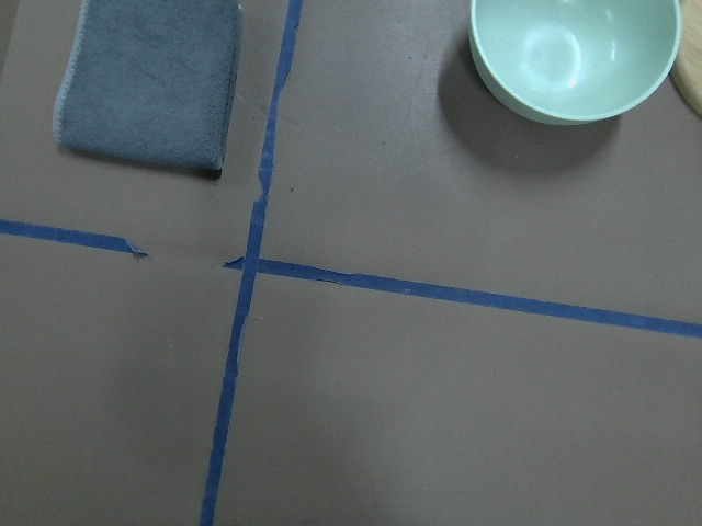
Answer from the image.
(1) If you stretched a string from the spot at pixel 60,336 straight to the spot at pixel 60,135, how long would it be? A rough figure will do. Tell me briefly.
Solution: approx 6 in
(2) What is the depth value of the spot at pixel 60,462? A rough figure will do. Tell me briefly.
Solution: Approximately 14 in.
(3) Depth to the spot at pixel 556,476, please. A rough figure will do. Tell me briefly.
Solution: 14 in, roughly.
